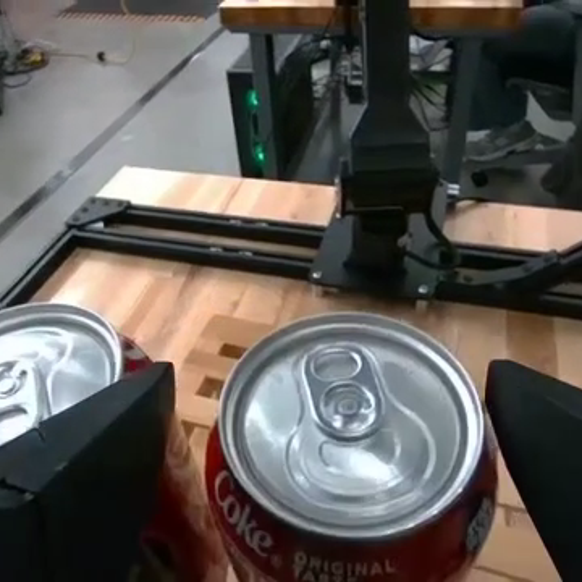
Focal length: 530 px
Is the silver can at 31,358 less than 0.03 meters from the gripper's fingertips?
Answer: no
